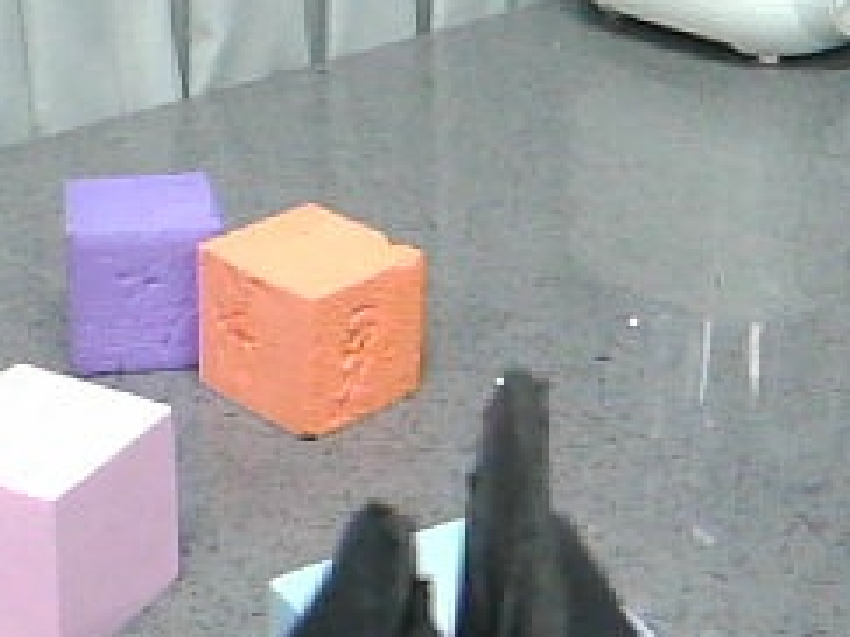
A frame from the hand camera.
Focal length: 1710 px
> Looking from the camera, should the label 'the smooth block @ column 36, row 495 is on the right of the pebbled block @ column 316, row 302' be rejected?
A. yes B. no
A. yes
> Which side of the smooth block @ column 36, row 495, left or right from the camera's view, is nearer to the pebbled block @ column 316, row 302 for a hand to reach in?
A. left B. right
B. right
